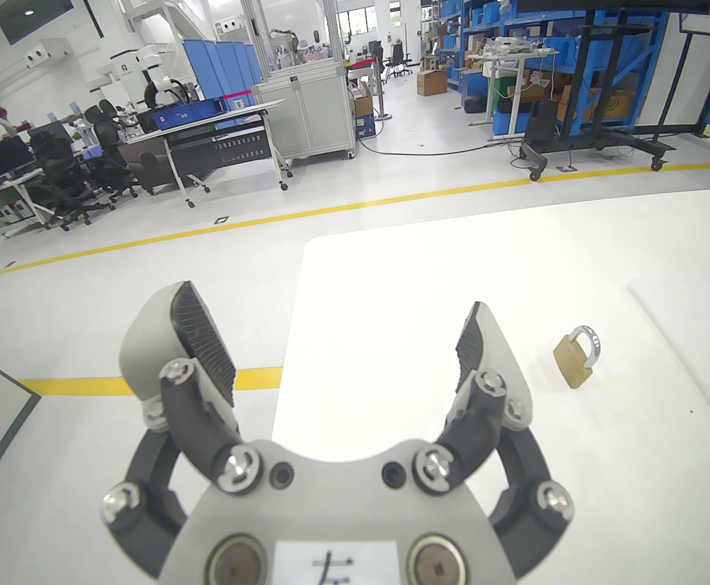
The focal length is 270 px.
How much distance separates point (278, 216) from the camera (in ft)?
7.41

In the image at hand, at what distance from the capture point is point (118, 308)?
5.580 ft

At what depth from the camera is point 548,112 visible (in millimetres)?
1872

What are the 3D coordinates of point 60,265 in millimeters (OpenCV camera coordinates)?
(-2714, -261, 2354)

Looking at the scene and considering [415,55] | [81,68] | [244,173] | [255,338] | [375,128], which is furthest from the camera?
[415,55]

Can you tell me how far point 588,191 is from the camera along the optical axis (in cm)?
173.6

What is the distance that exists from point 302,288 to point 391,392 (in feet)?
0.71

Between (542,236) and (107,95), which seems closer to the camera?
(542,236)

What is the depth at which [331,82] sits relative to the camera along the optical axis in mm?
2633

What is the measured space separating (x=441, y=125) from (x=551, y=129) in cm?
175.2

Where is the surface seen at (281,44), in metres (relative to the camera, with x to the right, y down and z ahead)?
(-0.658, -2.568, 2.598)

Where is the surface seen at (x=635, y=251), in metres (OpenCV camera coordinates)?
(0.433, -0.062, 0.365)

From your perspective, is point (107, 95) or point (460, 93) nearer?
point (107, 95)

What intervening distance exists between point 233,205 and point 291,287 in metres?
1.55

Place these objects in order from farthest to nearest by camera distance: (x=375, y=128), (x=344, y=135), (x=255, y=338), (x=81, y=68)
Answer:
(x=81, y=68) → (x=375, y=128) → (x=344, y=135) → (x=255, y=338)

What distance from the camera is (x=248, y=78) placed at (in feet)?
20.82

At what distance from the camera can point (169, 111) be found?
2.33 m

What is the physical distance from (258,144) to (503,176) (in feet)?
7.47

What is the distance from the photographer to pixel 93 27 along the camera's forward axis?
14.149 ft

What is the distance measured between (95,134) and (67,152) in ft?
1.38

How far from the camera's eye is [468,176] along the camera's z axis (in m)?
2.20

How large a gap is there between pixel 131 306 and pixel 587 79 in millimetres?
4002

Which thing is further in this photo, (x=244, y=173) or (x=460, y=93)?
(x=460, y=93)
